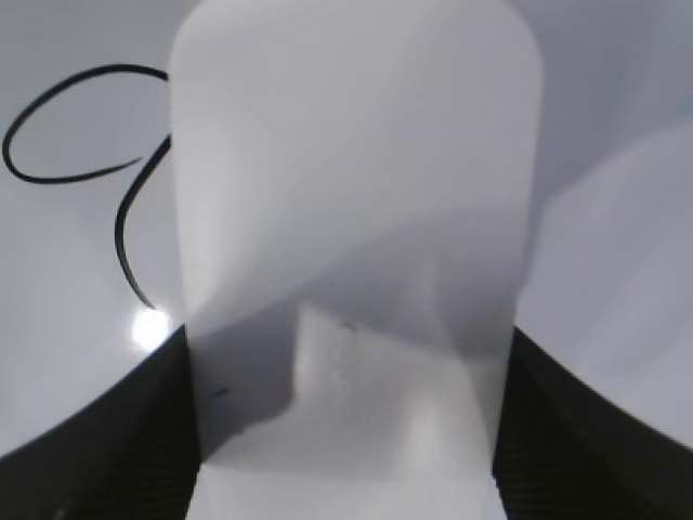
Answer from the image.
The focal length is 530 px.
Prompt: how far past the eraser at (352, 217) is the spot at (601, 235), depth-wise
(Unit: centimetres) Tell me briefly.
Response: About 7.4 cm further away.

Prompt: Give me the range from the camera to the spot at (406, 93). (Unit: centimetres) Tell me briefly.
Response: It's 9.0 cm away.

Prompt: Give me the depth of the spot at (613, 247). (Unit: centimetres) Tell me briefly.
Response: Around 17.0 cm.

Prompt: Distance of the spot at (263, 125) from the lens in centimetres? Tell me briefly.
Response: 9.1 cm from the camera.

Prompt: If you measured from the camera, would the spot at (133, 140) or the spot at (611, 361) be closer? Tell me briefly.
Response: Closer: the spot at (133, 140)

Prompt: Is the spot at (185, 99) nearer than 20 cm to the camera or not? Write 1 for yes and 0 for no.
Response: 1

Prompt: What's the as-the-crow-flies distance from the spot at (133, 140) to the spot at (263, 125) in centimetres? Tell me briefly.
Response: That's roughly 8.2 cm.

